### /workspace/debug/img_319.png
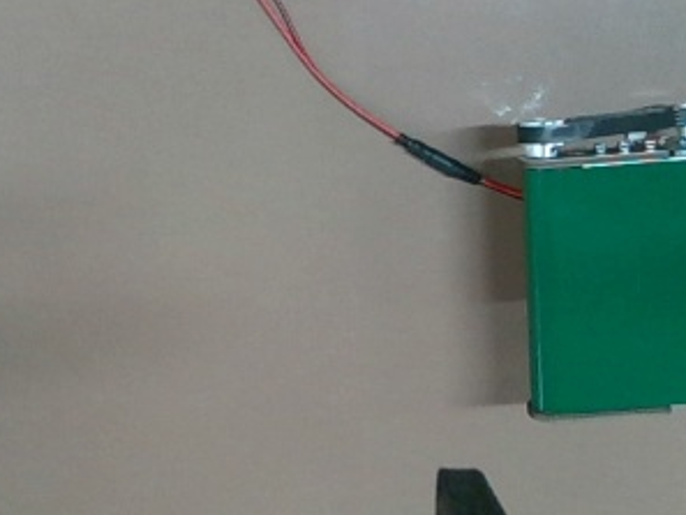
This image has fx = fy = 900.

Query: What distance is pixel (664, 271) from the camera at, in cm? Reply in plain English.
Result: The camera is 54.9 cm from pixel (664, 271).
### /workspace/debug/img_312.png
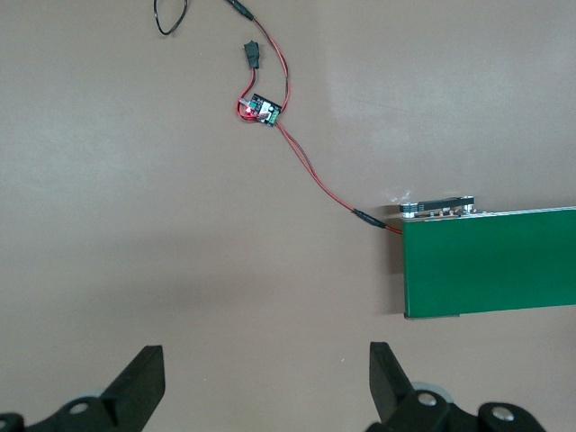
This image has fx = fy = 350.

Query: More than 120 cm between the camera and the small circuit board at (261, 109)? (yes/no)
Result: No.
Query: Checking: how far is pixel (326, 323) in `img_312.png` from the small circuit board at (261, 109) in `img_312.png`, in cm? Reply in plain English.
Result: Somewhere around 37.5 cm.
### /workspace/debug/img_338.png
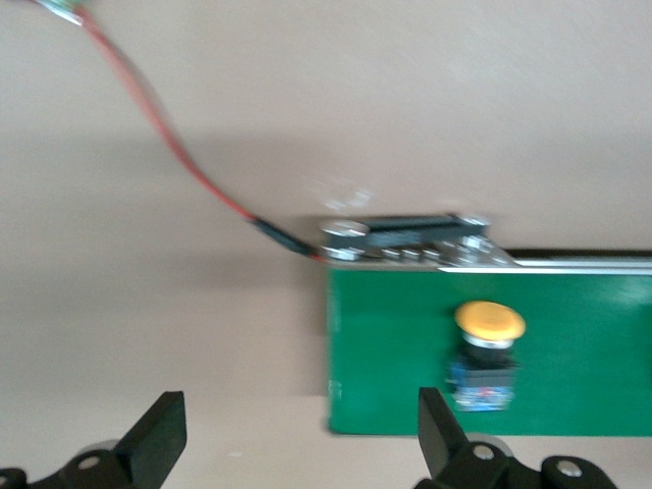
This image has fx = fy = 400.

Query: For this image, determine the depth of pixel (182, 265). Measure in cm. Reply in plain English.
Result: Its depth is about 34.8 cm.
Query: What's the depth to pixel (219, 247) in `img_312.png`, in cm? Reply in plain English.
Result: About 58.9 cm.
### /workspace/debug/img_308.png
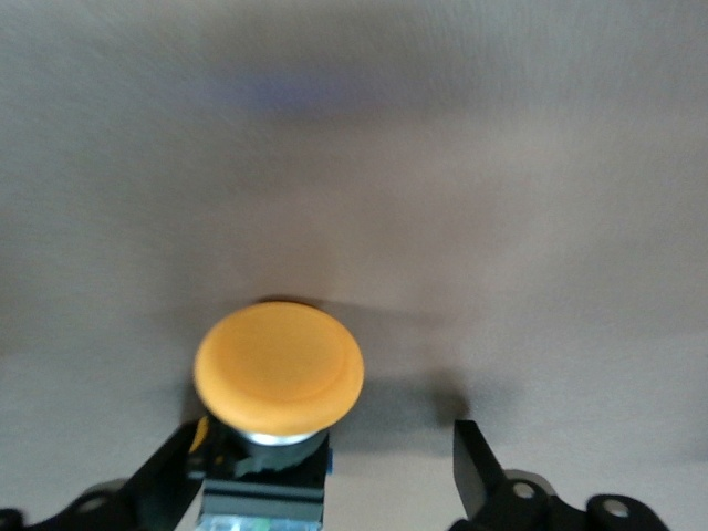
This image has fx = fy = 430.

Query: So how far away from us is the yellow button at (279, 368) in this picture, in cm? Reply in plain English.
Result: I'd say 9.8 cm.
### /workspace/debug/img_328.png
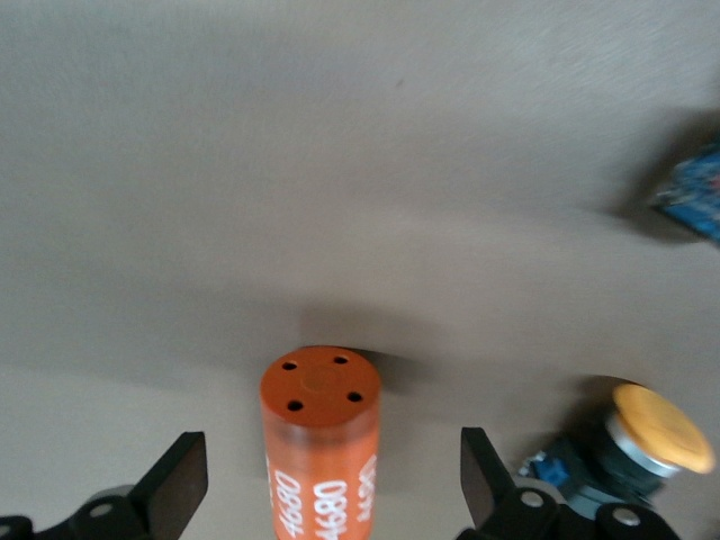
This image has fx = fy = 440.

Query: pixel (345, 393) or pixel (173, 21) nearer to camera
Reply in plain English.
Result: Pixel (173, 21) is closer.
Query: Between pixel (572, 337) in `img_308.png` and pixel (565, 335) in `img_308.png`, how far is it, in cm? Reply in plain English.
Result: Somewhere around 0.2 cm.
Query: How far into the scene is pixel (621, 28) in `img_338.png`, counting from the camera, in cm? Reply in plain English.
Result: Approximately 28.0 cm.
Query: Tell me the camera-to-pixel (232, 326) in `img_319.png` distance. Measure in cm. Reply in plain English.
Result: It's roughly 60.1 cm from the lens.
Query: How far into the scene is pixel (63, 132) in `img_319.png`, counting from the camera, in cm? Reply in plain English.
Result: Somewhere near 55.6 cm.
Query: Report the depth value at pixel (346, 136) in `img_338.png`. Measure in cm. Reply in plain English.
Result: It's roughly 30.8 cm from the lens.
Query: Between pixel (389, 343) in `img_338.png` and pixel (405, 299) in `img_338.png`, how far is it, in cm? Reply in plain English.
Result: I'd say 3.9 cm.
